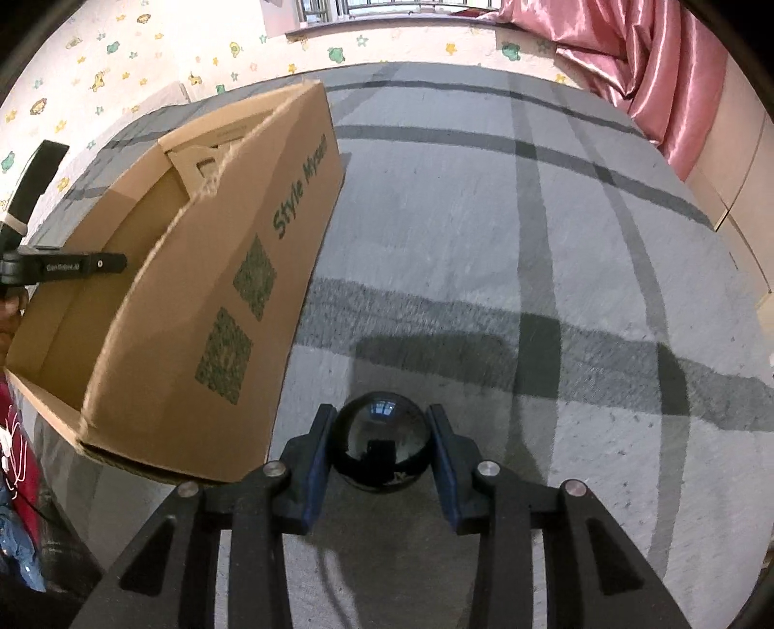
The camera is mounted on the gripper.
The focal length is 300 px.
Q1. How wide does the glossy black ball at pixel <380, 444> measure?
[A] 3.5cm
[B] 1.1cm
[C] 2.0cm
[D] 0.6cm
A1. [A]

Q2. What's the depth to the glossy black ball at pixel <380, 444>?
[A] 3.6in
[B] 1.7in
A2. [A]

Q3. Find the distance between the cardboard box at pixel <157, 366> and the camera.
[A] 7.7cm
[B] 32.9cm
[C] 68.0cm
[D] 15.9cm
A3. [A]

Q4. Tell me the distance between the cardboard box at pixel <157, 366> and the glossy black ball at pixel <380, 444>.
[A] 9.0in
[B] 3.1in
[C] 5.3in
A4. [B]

